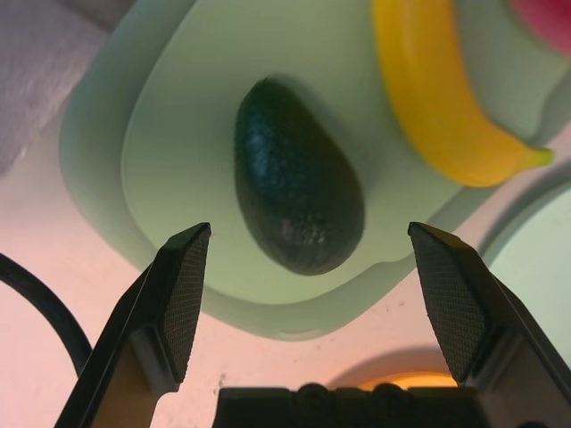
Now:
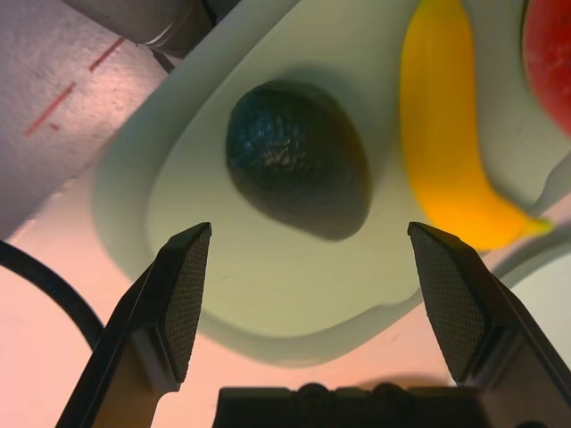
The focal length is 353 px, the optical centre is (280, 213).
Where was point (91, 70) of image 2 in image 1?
hidden
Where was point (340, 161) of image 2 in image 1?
moved
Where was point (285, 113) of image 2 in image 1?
moved
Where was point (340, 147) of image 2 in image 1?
moved
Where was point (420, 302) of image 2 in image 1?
hidden
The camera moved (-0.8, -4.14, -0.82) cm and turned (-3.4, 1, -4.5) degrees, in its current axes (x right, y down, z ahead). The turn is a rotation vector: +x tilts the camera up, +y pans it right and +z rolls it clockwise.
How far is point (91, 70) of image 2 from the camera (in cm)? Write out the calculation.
Same point in image 1: hidden, so can't triangulate
Estimated depth ≈ 79.6 cm
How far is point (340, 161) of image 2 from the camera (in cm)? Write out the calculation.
Same point in image 1: it moved, so can't triangulate
Estimated depth ≈ 15.1 cm
